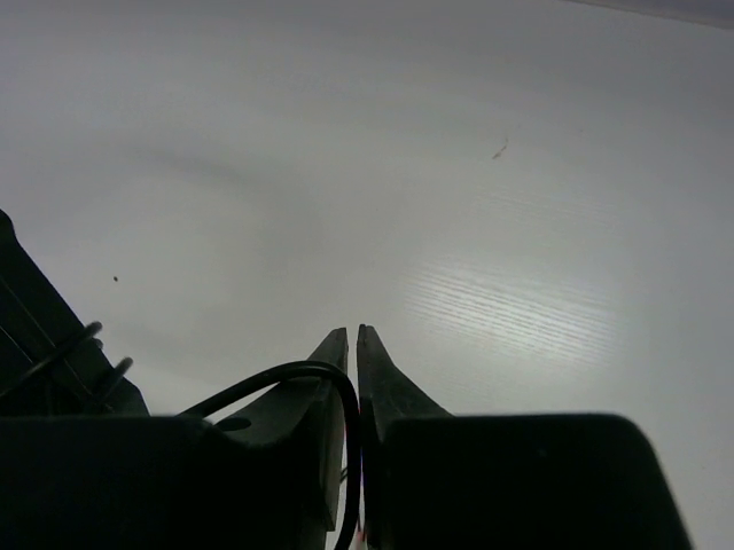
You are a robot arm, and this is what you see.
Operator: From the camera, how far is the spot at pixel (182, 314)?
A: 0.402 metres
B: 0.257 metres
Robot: A: 0.402 metres
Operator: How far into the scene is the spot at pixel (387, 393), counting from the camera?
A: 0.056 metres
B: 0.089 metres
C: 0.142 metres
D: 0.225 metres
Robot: B: 0.089 metres
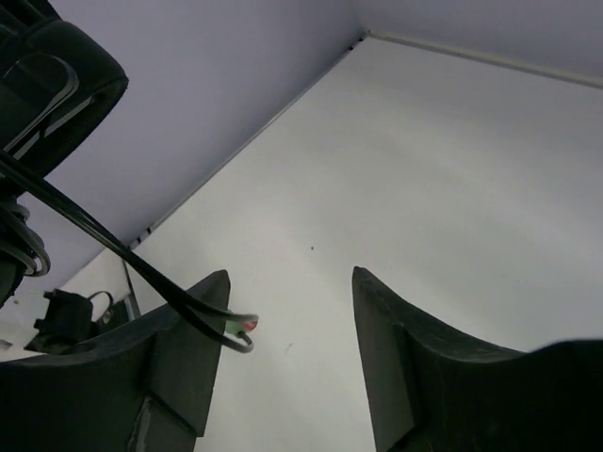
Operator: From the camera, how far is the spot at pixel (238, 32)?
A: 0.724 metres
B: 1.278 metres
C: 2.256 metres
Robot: A: 0.724 metres
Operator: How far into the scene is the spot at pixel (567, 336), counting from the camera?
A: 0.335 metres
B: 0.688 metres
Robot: A: 0.335 metres
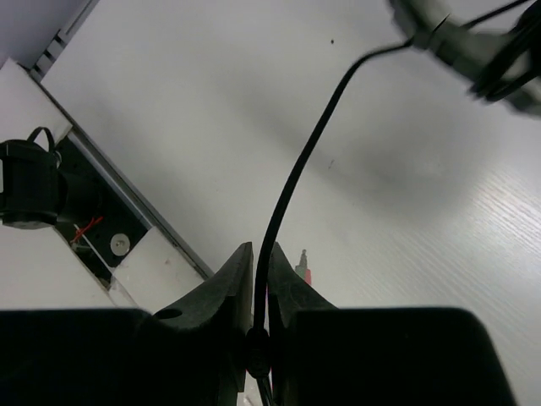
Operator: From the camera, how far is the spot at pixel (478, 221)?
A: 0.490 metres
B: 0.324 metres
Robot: B: 0.324 metres
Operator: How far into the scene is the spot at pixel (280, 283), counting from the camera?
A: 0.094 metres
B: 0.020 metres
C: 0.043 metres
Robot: A: 0.094 metres
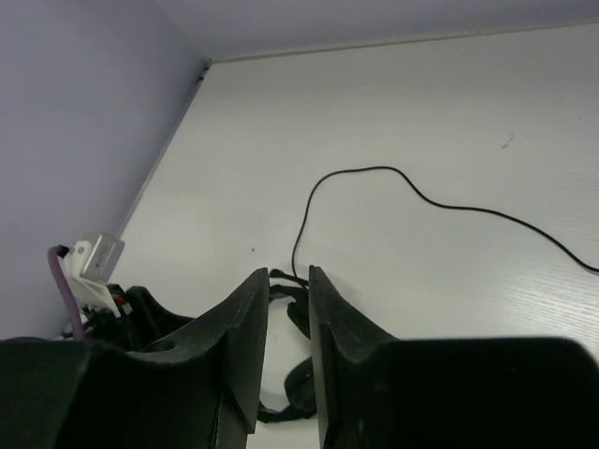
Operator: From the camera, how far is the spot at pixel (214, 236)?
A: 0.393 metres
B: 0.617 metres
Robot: B: 0.617 metres
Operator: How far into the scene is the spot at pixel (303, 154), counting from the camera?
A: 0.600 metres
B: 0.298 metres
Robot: A: 0.600 metres
